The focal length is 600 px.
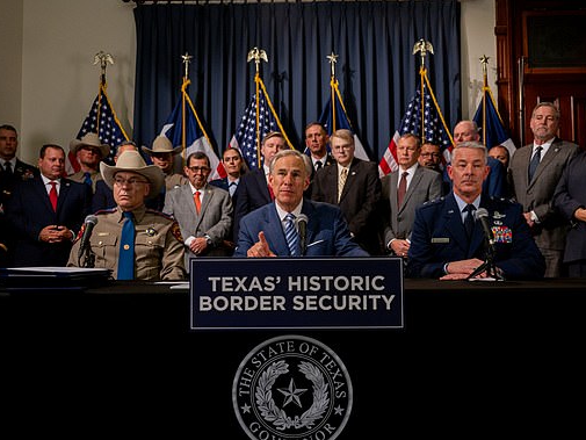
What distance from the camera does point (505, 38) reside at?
20.8ft

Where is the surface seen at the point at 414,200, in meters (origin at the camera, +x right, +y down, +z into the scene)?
(0.93, -0.15, 4.62)

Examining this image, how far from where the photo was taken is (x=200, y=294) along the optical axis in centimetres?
177

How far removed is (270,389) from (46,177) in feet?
12.7

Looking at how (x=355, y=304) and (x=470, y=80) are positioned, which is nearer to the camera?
(x=355, y=304)

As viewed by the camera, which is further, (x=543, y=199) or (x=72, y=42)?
(x=72, y=42)

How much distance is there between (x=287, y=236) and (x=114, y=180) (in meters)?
1.08

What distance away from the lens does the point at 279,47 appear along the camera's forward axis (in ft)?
21.2

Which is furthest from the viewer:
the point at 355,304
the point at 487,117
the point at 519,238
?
the point at 487,117

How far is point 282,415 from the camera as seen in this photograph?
5.79ft

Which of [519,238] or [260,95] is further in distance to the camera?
[260,95]

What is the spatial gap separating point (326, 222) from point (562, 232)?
8.01ft

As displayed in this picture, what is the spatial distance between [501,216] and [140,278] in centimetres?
182

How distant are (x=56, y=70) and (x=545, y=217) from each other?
521 cm

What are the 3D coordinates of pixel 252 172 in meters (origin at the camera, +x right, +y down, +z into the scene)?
(-0.33, -0.39, 4.95)

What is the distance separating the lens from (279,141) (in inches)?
193

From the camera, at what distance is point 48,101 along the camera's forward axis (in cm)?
661

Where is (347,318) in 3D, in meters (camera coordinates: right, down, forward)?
(0.16, 0.29, 1.76)

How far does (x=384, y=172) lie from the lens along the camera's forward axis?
5917mm

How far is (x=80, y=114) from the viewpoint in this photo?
259 inches

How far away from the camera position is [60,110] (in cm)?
659

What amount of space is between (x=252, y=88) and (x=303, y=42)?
75 centimetres

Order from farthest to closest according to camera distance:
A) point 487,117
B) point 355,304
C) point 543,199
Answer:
point 487,117, point 543,199, point 355,304
